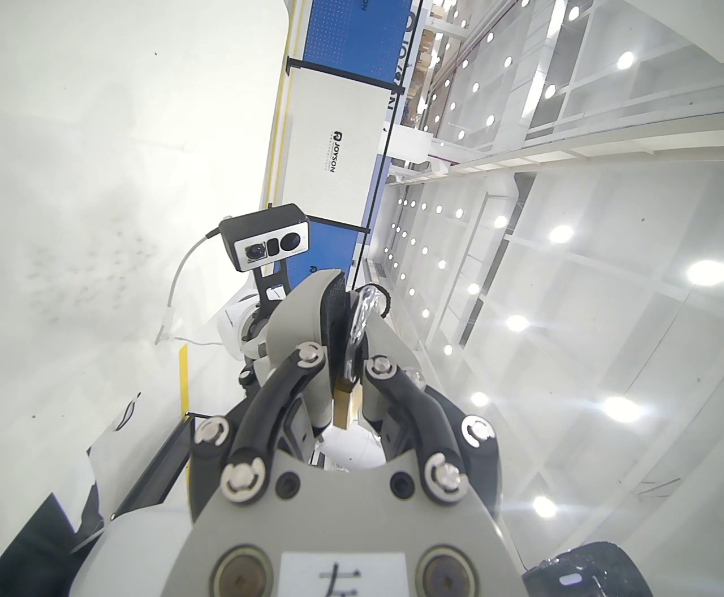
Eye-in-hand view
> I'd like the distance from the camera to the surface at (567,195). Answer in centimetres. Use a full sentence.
The camera is separated from the surface at (567,195) by 393 cm.
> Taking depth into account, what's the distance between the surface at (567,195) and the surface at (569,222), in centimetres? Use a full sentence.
The surface at (567,195) and the surface at (569,222) sit about 43 cm from each other.
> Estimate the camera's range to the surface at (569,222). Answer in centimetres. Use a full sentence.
The z-distance from the camera to the surface at (569,222) is 388 cm.
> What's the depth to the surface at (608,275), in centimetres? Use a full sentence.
The estimated depth of the surface at (608,275) from the camera is 349 cm.
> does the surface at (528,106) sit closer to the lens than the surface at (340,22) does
No.
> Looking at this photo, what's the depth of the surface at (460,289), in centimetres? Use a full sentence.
Measured from the camera, the surface at (460,289) is 587 cm away.
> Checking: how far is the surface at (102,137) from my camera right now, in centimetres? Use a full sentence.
Relative to the camera, the surface at (102,137) sits at a depth of 20 cm.
